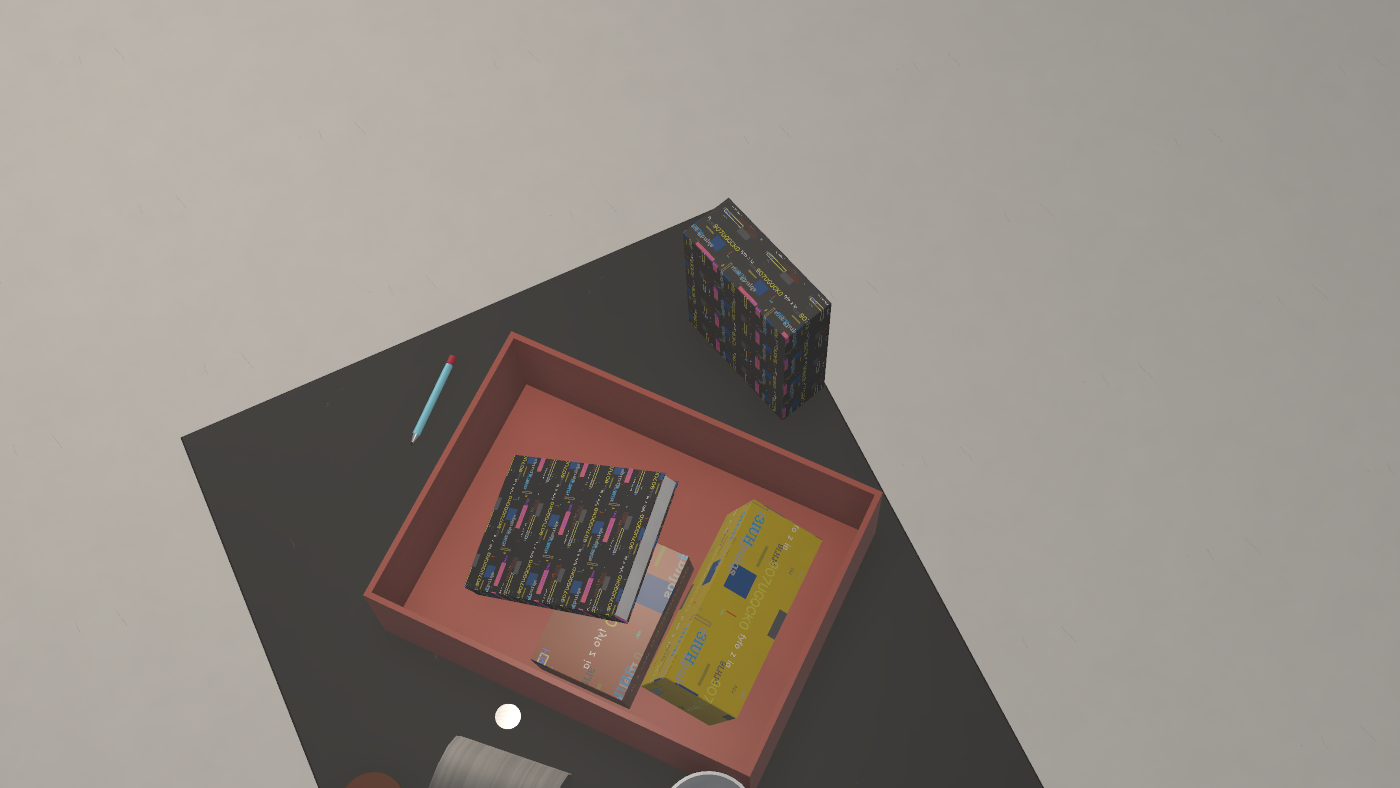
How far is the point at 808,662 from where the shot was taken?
6.061ft

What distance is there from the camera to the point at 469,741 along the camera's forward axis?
1.143 meters

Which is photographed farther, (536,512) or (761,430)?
(761,430)

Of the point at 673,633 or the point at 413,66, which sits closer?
the point at 673,633

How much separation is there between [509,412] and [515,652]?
0.255 m

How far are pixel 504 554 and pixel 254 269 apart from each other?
1.404m

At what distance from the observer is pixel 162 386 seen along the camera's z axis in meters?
3.066

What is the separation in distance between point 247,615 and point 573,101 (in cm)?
99.8

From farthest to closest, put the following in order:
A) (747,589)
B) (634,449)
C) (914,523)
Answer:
(914,523), (634,449), (747,589)

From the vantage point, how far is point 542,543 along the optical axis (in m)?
1.865

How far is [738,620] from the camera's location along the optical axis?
178.3cm

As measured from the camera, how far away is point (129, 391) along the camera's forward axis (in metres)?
3.064

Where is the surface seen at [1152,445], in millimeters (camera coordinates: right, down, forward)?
(693, 79, 2988)

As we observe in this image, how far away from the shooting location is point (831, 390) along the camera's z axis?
3.036 m

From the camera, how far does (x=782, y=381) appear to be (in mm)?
1923

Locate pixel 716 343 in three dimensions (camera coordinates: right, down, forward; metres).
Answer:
(0.017, -0.053, 2.030)

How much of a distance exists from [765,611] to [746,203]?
4.803ft

